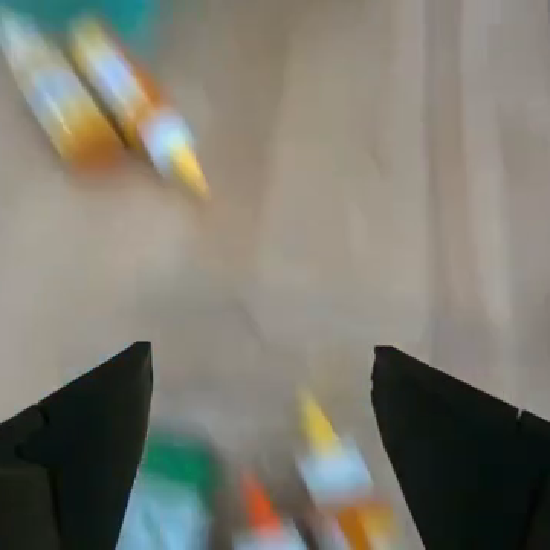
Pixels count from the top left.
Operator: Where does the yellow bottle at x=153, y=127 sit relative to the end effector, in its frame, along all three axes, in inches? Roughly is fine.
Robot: Left by 2 inches, up by 2 inches and forward by 8 inches.
